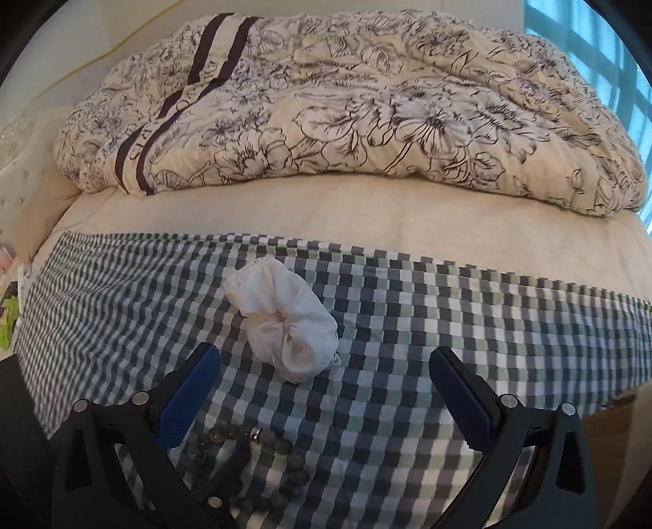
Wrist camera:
Assess if the white scrunchie at pixel (285, 318) is at a larger distance from the camera than the surface at (462, 80).
=> No
how far between the surface at (171, 157) and the white scrunchie at pixel (285, 318)
=> Around 33.0cm
The surface at (226, 447) — depth?
=> Around 13.0cm
Report the point-to-point distance between the surface at (399, 295) and the surface at (226, 447).
=> Around 16.4cm
ok so the surface at (399, 295) and the surface at (405, 121), which one is further away from the camera in this shot
=> The surface at (405, 121)
Estimate how far from the lens the surface at (377, 464) is.
=> Around 11.6cm
I wonder if the surface at (171, 157) is further away from the camera than the surface at (353, 470).
=> Yes
